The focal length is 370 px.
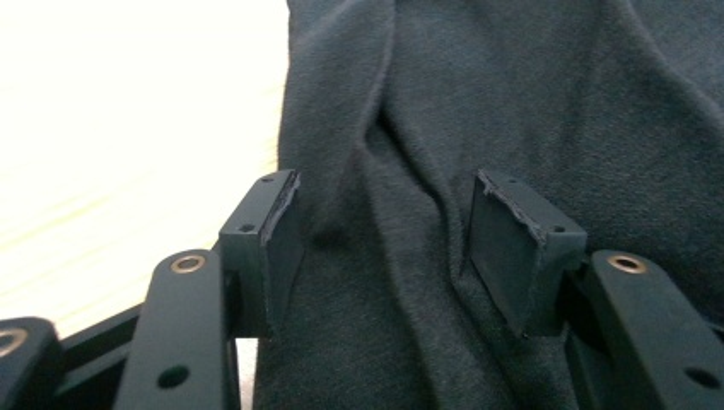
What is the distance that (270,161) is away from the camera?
0.387ft

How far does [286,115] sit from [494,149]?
72mm

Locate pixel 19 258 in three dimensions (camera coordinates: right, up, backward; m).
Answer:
(-0.114, -0.018, -0.122)

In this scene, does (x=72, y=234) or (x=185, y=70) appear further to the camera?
(x=185, y=70)

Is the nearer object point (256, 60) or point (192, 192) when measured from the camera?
point (192, 192)

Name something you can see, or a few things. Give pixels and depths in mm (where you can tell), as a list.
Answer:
- pale table (127, 127): 141 mm
- dark garment (528, 103)

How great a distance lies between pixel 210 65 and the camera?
0.151m

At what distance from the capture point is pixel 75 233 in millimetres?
124

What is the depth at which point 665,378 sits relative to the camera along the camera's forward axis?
0.049 meters

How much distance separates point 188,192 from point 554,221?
4.41 inches

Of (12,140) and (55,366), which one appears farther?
(12,140)

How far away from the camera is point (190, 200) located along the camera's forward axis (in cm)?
12.6

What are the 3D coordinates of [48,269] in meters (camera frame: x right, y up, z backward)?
(-0.102, -0.021, -0.120)

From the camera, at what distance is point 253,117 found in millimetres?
136

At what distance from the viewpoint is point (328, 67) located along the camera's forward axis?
133 mm

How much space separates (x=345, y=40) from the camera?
13.9 centimetres

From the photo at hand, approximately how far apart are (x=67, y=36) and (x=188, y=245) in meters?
0.126
